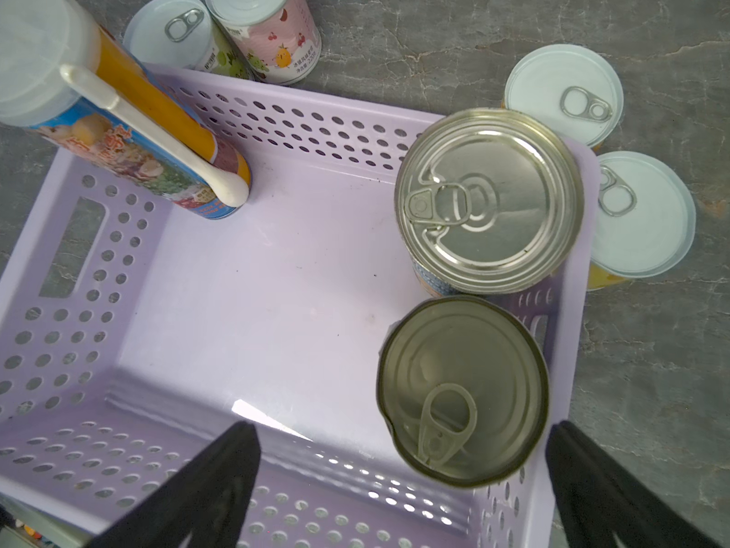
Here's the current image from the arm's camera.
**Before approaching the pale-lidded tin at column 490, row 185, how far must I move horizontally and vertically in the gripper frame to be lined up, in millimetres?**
It's 41mm right and 56mm up.

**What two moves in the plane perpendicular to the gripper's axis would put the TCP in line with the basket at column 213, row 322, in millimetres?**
Move 158mm left and 67mm down.

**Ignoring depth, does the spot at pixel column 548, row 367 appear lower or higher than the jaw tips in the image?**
The spot at pixel column 548, row 367 is higher in the image.

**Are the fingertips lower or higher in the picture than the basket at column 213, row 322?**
In the picture, the fingertips appear lower than the basket at column 213, row 322.

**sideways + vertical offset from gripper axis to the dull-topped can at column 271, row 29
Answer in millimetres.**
Go 105mm left and 137mm up.

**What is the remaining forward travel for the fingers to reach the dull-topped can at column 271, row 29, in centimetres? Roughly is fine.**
23cm.

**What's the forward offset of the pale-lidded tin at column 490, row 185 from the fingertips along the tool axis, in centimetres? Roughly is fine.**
8cm along the approach axis.

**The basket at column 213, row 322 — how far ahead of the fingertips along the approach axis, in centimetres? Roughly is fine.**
Close to 15cm.

